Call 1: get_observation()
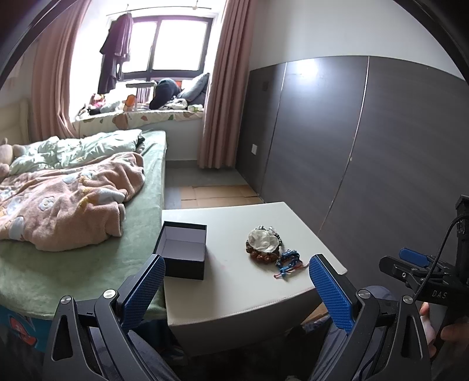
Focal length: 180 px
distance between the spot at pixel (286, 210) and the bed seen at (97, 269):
0.599 metres
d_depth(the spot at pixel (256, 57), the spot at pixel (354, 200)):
0.684 metres
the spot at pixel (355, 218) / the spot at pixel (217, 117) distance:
1.509 metres
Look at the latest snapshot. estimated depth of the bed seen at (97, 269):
0.299 metres
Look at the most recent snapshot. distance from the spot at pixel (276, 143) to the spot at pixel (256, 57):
1.047 metres
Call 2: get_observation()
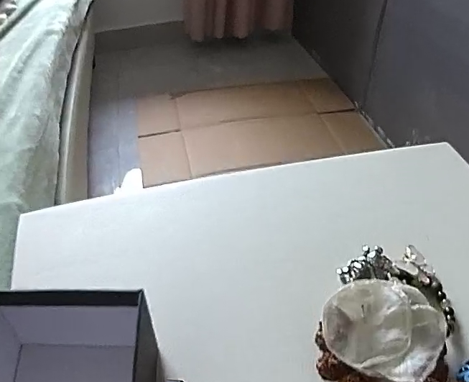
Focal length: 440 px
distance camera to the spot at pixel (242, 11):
1.618 metres
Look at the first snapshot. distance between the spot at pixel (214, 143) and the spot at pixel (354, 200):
1.466 metres
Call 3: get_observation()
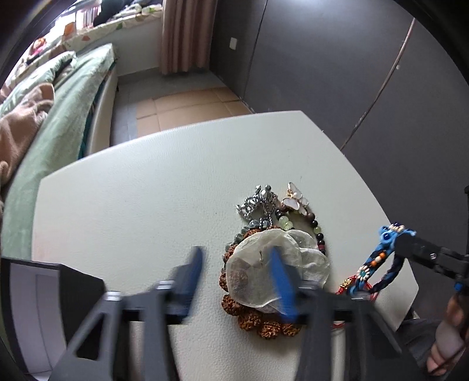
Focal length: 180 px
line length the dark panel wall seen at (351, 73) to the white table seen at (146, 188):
0.664 metres
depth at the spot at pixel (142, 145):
0.187 metres
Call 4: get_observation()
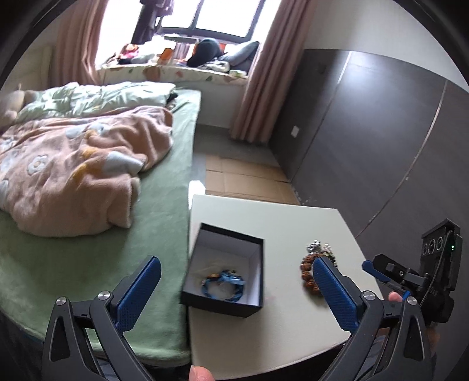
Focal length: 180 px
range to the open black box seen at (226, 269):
0.269 metres
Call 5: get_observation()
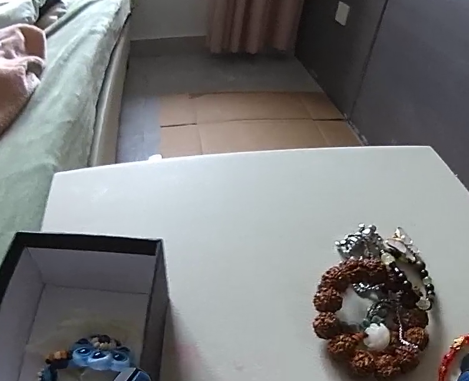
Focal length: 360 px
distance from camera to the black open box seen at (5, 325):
0.179 metres
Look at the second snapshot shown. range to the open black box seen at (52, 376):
0.249 metres
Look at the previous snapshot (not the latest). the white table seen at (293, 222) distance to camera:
0.416 metres
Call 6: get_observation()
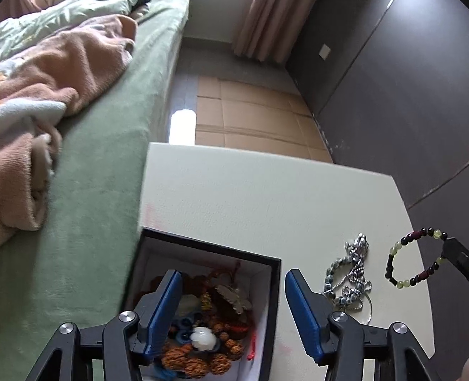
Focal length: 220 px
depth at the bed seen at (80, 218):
0.180 metres
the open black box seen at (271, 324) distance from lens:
0.129 metres
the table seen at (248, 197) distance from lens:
0.245 metres
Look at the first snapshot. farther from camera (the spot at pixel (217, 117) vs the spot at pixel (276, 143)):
the spot at pixel (217, 117)
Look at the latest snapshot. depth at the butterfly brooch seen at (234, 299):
0.155 metres
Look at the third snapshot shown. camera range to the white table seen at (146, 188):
0.162 metres
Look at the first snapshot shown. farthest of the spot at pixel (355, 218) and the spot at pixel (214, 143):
the spot at pixel (214, 143)
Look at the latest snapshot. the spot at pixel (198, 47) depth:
1.372 metres
